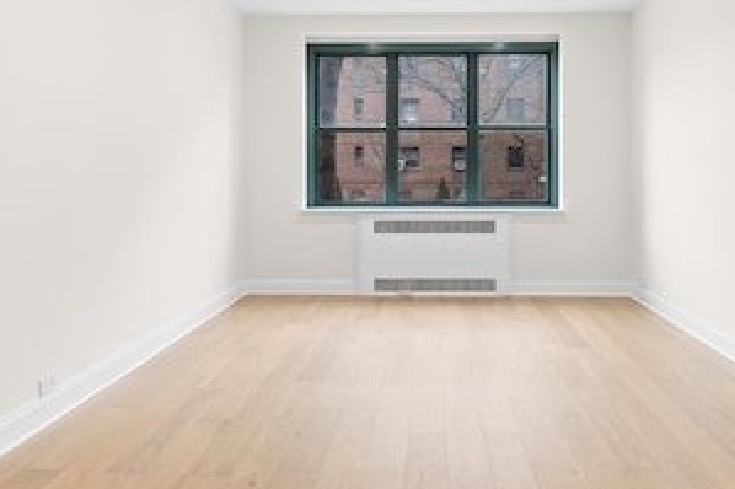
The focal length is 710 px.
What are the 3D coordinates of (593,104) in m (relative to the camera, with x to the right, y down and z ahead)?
(2.02, -1.25, 6.07)

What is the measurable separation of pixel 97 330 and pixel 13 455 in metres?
0.89

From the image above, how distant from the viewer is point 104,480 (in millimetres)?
2610

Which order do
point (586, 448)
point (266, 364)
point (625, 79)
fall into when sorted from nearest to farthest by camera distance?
point (586, 448)
point (266, 364)
point (625, 79)

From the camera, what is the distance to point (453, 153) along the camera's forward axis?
21.4 ft

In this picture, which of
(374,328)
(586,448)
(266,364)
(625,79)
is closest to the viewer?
(586,448)

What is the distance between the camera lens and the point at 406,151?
6.55m

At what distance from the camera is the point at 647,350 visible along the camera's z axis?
170 inches

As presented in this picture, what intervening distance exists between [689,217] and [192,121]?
11.6 feet

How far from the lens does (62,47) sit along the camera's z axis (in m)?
3.27

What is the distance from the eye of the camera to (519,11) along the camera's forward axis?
19.3 ft

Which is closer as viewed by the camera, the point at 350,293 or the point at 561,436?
the point at 561,436

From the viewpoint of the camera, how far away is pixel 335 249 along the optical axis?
640 cm

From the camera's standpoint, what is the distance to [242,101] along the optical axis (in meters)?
6.22

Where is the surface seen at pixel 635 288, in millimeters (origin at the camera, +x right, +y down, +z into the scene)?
(2346, 374, 6032)

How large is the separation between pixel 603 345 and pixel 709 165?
4.41ft

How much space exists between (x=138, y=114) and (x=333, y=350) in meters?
1.81

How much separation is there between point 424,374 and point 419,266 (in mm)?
2490

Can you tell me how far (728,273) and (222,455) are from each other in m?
3.11

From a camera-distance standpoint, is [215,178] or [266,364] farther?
[215,178]

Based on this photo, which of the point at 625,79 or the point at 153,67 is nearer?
the point at 153,67

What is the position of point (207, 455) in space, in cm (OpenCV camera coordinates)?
(-60, 80, 281)

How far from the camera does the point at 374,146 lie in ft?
21.6
